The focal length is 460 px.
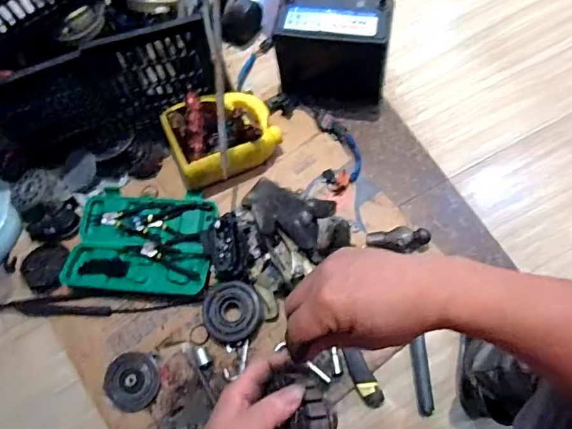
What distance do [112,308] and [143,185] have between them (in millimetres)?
271

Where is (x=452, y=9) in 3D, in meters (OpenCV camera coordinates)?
(0.446, -0.548, 1.238)

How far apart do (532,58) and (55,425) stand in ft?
4.38

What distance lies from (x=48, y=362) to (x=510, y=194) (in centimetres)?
99.6

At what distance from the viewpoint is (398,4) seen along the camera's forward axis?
1.26 metres

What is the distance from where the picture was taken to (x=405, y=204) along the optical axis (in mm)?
973

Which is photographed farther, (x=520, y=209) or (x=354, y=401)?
(x=520, y=209)

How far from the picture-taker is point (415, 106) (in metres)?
1.05

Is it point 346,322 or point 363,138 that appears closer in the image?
point 346,322

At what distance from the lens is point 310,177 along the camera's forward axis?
1.01 meters

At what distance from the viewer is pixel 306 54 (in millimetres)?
1040

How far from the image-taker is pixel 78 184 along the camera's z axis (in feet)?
3.42

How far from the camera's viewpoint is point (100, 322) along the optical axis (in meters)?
0.93

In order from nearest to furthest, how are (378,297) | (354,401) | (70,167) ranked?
1. (378,297)
2. (354,401)
3. (70,167)

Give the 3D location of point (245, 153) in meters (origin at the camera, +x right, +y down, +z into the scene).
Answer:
(-0.082, -0.124, 0.940)

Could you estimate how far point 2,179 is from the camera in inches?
43.49

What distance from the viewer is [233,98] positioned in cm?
101.0

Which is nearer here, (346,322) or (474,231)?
(346,322)

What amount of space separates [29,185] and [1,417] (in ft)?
1.54

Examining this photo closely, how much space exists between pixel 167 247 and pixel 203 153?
20.6cm

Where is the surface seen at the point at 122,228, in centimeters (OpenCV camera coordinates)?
(-34.5, 3.0, 98.0)

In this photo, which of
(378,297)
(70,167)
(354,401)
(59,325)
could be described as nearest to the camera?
(378,297)

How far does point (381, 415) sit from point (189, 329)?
0.39 m
